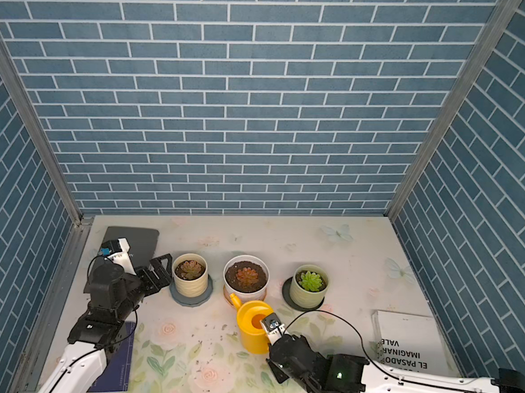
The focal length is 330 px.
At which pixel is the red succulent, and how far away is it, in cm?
(247, 276), 93.5 cm
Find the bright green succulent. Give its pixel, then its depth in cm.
(311, 281), 94.7 cm
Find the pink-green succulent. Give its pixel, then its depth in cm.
(187, 269), 97.1 cm
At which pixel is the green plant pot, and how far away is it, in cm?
(309, 284), 94.0 cm
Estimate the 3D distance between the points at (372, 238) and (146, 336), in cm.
84.6
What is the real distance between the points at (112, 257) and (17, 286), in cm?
40.5
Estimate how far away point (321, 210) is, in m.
1.257
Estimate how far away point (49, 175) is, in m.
1.089
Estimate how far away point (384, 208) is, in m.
1.268
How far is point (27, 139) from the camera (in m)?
0.974
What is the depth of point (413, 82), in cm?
89.9
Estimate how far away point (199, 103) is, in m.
0.935
